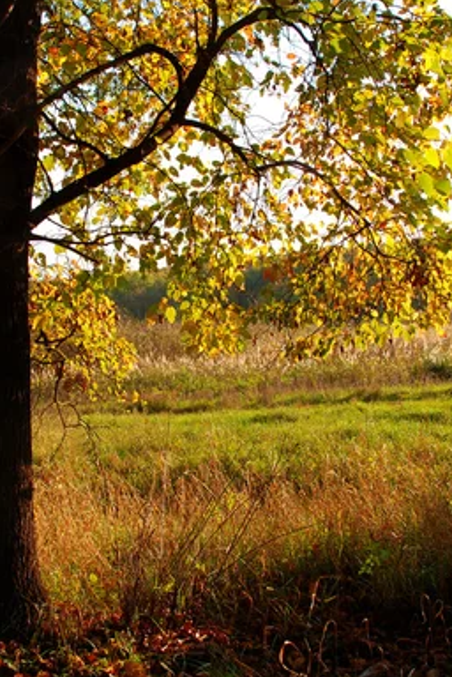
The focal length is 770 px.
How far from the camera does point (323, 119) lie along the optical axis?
517cm

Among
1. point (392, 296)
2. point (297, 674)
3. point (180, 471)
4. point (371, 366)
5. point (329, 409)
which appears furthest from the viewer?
point (371, 366)

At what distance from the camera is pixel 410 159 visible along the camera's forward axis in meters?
4.04

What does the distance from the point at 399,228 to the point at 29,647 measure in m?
3.33

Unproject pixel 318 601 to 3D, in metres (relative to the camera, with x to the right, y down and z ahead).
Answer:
(0.58, 1.66, 5.05)

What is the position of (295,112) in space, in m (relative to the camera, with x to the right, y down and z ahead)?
(0.51, -1.67, 5.63)

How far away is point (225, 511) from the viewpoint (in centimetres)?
660

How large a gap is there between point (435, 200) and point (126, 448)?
9054mm

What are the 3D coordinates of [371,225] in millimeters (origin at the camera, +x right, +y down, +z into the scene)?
(952, -743, 5078)

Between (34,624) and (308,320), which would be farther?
(308,320)

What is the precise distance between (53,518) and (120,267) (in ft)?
9.09

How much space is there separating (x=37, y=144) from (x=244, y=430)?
9297 millimetres

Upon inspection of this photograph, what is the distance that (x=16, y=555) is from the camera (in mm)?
4472

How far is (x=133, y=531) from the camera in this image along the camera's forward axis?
600 centimetres

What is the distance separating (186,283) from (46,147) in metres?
1.30

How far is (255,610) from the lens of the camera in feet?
16.2

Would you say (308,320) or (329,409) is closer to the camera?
(308,320)

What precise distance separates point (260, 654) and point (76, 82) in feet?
11.1

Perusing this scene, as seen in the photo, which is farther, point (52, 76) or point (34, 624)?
point (52, 76)

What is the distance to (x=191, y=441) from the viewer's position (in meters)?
12.7

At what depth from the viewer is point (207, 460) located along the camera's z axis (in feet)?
36.2

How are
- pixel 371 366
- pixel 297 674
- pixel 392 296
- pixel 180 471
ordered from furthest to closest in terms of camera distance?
pixel 371 366 > pixel 180 471 > pixel 392 296 > pixel 297 674

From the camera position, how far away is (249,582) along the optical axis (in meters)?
5.28
